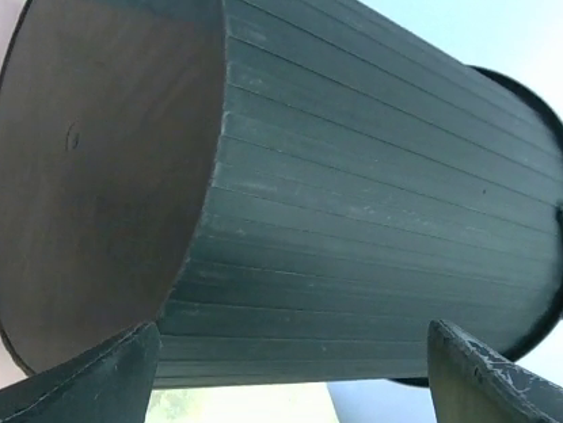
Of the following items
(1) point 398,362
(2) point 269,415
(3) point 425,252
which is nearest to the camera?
(3) point 425,252

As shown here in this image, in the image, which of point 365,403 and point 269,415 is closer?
point 269,415

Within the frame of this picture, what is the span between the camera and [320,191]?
0.182m

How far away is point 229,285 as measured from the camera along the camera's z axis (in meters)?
0.172

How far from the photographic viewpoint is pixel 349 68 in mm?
196

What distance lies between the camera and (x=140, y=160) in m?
0.188

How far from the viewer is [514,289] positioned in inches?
10.49

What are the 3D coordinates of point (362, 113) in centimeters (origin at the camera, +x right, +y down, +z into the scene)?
(3.1, -3.6, 19.7)

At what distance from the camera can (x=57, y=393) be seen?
0.092m

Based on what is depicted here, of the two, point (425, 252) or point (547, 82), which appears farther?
point (547, 82)

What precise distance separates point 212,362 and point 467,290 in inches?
4.92

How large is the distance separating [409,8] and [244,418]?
1.703 ft

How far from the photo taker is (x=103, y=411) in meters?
0.109

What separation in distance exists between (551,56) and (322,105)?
53.9cm

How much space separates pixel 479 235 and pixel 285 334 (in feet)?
0.353

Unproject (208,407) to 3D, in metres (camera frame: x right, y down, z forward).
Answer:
(-0.071, 0.190, 0.505)

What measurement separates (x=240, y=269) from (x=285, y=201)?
0.087 ft

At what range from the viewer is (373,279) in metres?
0.203

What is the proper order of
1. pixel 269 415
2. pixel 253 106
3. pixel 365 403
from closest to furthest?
pixel 253 106, pixel 269 415, pixel 365 403

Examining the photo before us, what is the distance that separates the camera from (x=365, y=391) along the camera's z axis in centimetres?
79.3

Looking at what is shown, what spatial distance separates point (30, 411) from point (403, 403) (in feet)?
2.542

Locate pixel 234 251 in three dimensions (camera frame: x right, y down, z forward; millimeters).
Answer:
(-15, 13, 168)

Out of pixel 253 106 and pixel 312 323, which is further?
pixel 312 323
